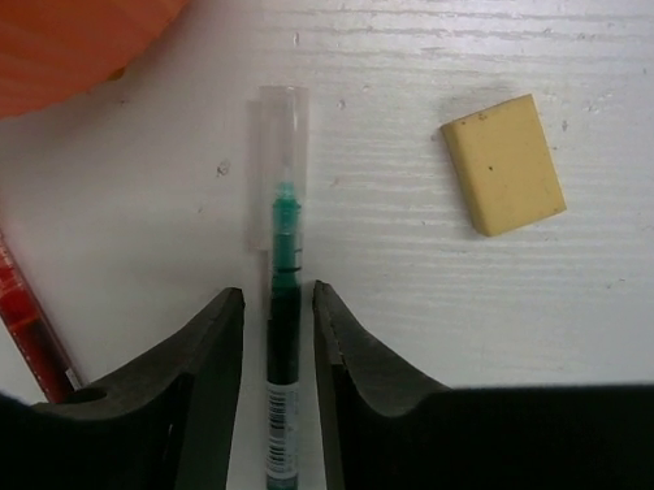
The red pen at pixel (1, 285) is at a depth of 14.1 cm.
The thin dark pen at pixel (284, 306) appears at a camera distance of 14.5 cm.
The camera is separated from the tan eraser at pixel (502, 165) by 13.7 cm.
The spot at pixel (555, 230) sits 14.5 cm from the camera.
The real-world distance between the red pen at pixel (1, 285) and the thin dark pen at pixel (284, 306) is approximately 8.1 cm.
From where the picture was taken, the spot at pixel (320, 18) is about 13.5 cm away.
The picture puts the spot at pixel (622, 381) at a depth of 15.3 cm.
